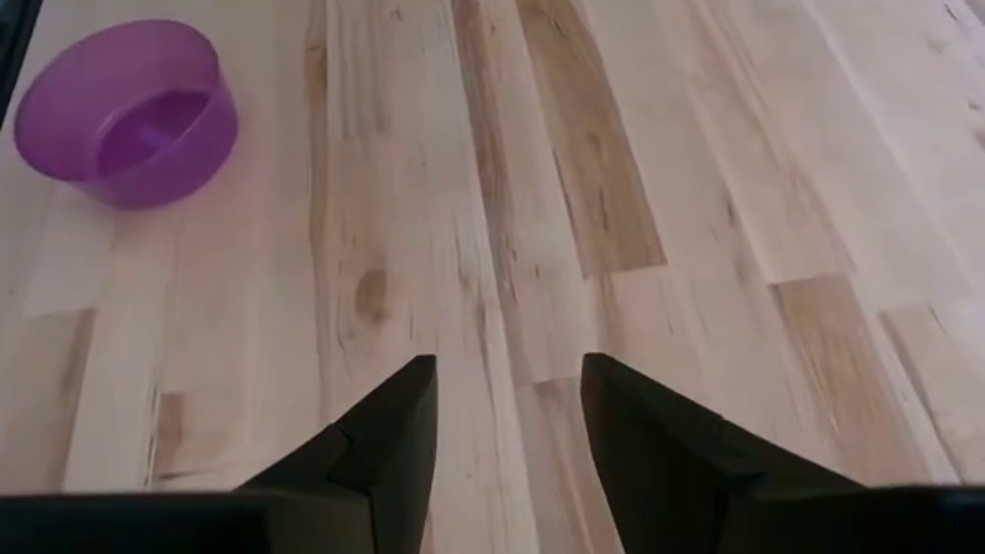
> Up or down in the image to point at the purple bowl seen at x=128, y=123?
Up
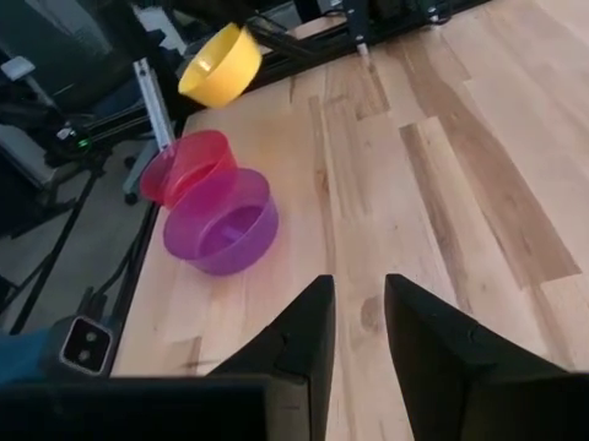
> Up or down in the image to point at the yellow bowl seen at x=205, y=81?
Up
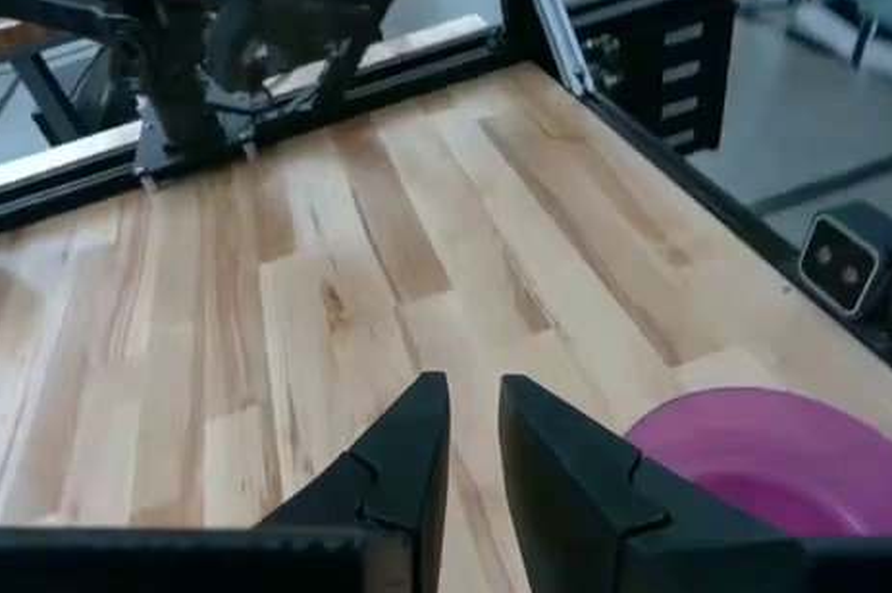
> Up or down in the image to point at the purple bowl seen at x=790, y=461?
Down
